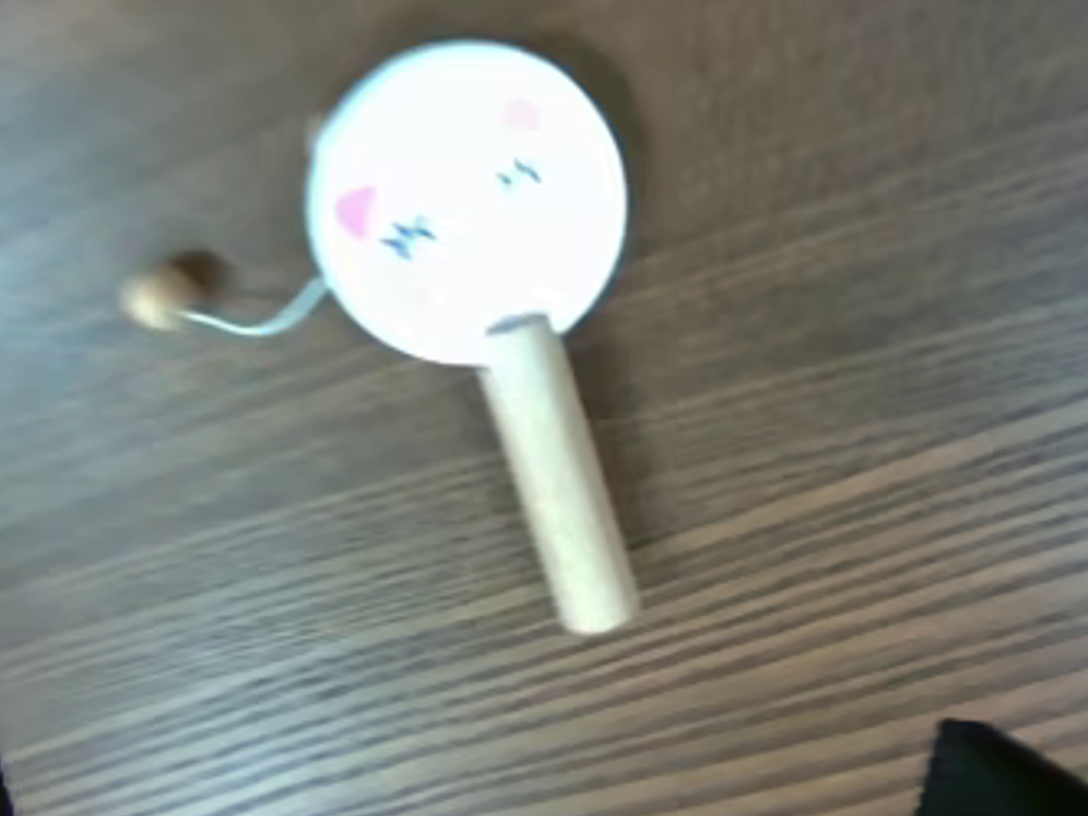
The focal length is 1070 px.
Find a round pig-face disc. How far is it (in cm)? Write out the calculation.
Pixel: (463, 168)
Endpoints: (466, 44), (466, 365)
Size in the image = 365 - 44 = 321 px
True size ~ 5.0 cm
Distance from the camera = focal length * true size / size in the image = 1070 * 5.0 / 321 = 16.7 cm
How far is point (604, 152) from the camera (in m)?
0.168
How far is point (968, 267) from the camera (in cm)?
17.5
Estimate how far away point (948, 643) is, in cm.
19.6
